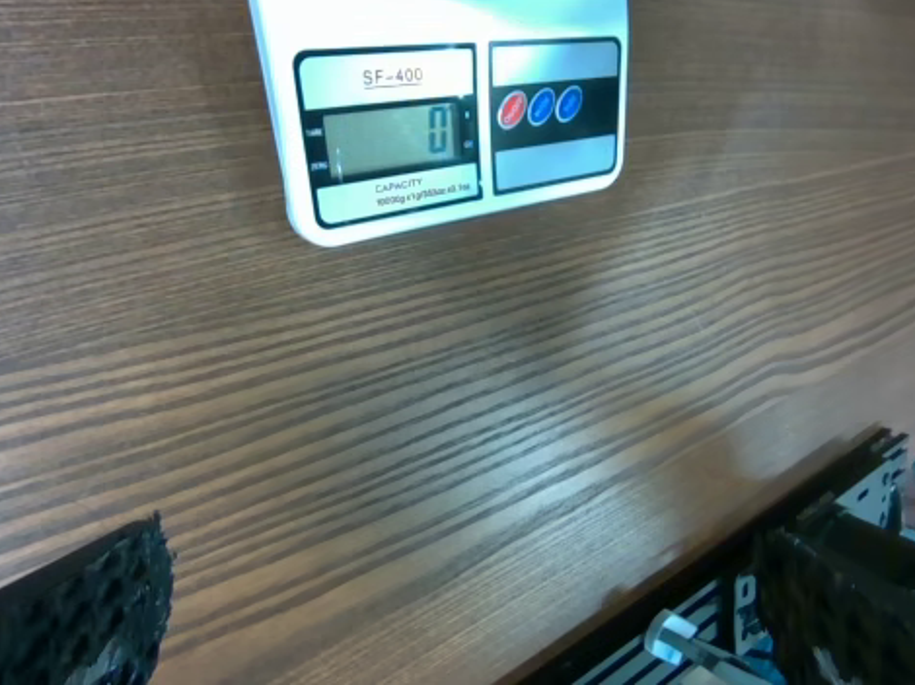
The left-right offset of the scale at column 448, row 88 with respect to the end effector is 1 cm to the left.
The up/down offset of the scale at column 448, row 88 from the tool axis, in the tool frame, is 5 cm up.
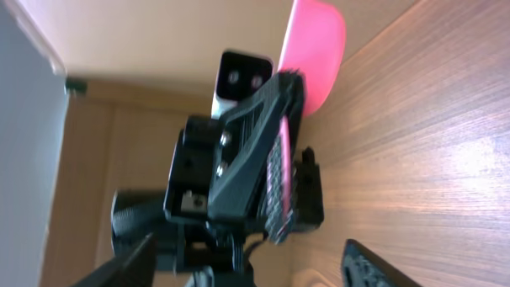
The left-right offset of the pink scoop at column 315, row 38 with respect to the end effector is 3 cm to the right.
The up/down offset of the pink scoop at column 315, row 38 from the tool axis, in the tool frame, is 7 cm up.
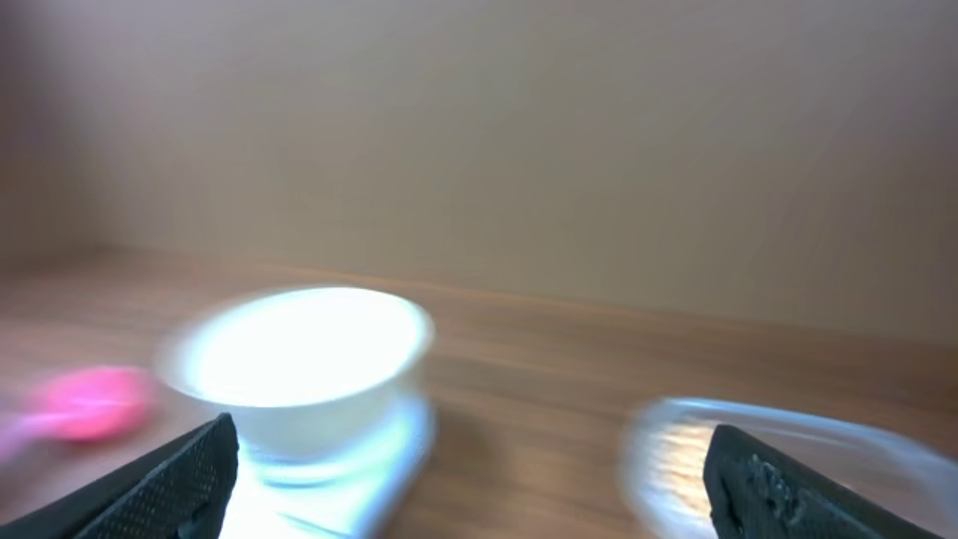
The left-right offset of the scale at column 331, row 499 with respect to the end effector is 9 cm to the left.
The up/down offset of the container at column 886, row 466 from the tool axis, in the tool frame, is 15 cm down.
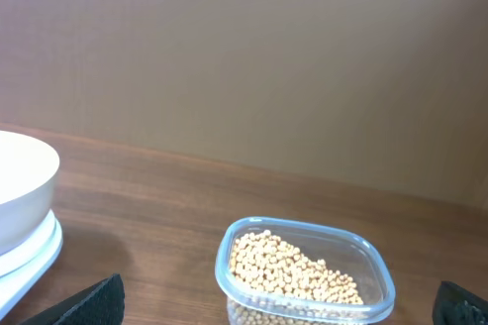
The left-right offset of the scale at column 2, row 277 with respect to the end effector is 23 cm to the left.
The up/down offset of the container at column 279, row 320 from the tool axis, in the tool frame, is 14 cm down.
